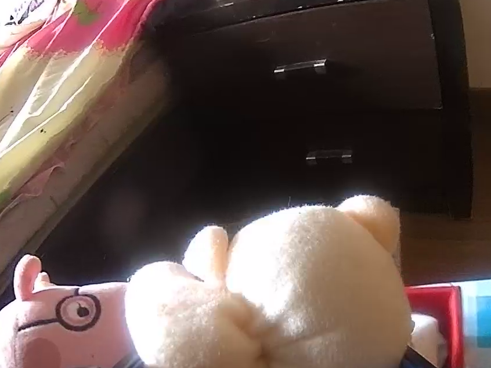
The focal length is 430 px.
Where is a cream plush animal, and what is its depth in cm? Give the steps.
Pixel: (281, 329)
Edges: (139, 355), (409, 308)
Span in pixels = √((409 − 139)² + (355 − 308)²) = 274 px
Actual span ≈ 7.1 cm
Depth = focal length × actual span ÷ span in pixels = 430 × 7.1 ÷ 274 = 11.1 cm
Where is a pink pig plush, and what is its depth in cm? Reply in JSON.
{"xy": [55, 329], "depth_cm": 15.9}
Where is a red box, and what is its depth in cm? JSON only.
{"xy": [439, 300], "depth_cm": 29.9}
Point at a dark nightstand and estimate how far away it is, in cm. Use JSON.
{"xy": [316, 89], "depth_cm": 68.8}
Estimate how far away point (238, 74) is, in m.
0.714
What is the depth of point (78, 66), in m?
0.608
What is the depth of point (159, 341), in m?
0.103
